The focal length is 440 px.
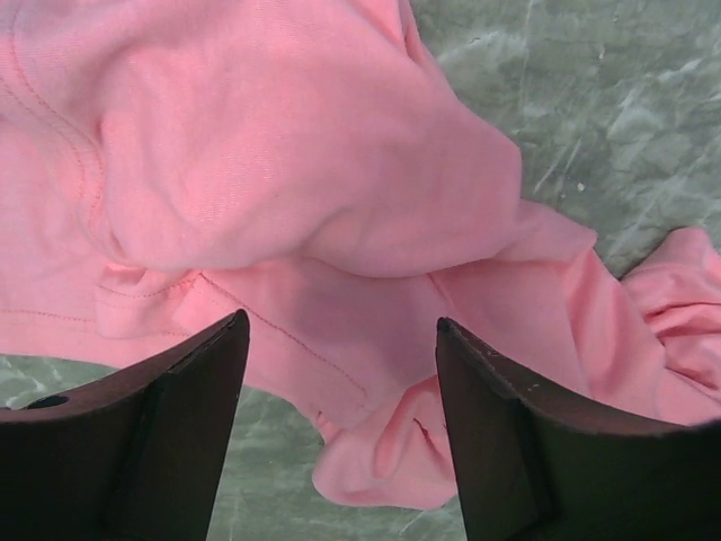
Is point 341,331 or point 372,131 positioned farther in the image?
point 341,331

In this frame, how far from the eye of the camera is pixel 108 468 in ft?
0.224

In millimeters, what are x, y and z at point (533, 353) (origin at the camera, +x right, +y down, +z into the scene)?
(77, 35, 195)

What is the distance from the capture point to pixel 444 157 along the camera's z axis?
0.158 meters

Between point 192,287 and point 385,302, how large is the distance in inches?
3.30

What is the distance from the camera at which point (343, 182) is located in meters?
0.154

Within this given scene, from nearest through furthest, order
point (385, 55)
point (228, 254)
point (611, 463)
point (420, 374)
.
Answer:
point (611, 463), point (385, 55), point (228, 254), point (420, 374)

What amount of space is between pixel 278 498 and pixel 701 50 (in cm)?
30.8

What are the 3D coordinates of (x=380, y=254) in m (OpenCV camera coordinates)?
(0.008, -0.007, 0.169)

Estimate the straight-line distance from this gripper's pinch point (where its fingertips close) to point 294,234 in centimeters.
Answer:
3.9

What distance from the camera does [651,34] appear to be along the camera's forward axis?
0.185 metres

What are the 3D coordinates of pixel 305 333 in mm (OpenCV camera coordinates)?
(-21, 24, 177)

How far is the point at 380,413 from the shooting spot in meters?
0.200

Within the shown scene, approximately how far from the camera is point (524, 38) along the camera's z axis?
0.182 metres

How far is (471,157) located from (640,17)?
102 millimetres

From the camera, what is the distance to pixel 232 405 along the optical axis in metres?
0.133

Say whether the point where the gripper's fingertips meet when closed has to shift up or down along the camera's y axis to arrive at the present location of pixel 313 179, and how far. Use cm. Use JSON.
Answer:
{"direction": "up", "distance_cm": 5.0}

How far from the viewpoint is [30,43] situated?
5.16 inches

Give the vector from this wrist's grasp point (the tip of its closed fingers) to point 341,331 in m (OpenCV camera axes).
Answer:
(-0.001, 0.006, 0.031)

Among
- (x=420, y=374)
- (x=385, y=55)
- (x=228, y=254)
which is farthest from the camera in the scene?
(x=420, y=374)

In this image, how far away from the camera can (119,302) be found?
20.9 cm

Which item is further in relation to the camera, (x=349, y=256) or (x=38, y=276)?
(x=38, y=276)

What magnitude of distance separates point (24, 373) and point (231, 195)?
0.162 m

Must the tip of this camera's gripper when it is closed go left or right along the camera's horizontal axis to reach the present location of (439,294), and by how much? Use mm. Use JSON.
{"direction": "right", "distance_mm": 42}

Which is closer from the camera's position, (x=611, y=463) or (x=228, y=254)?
(x=611, y=463)

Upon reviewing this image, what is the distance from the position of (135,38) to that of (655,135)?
21.5 cm

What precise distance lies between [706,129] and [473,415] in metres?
0.193
